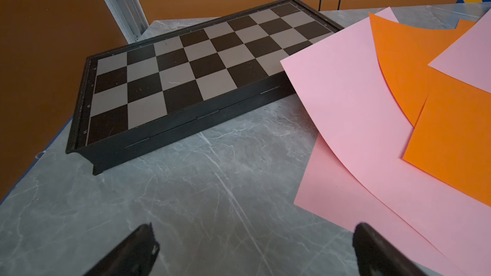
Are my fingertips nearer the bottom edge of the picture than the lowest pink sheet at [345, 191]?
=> Yes.
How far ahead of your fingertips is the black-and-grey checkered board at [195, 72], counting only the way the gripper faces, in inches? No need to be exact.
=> 6 in in the pointing direction.
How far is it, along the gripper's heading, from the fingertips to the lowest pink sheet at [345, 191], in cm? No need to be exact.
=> About 6 cm, forward only.
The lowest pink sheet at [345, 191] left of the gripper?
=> no
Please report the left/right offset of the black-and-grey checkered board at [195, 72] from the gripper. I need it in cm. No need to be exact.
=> It's 7 cm left.
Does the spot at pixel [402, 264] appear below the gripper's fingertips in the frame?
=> Yes.
